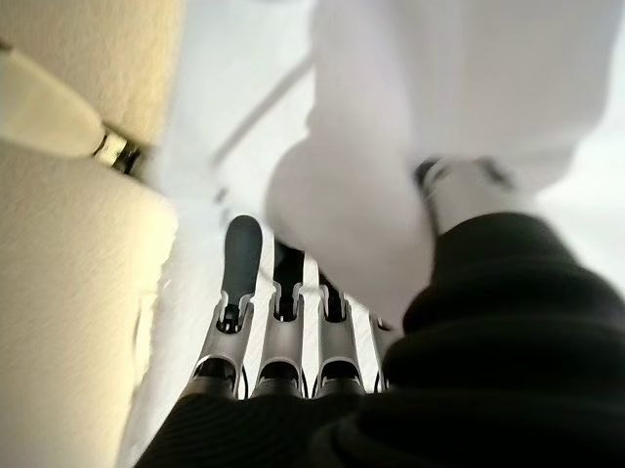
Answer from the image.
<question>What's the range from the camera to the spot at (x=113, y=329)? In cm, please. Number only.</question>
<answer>43.5</answer>
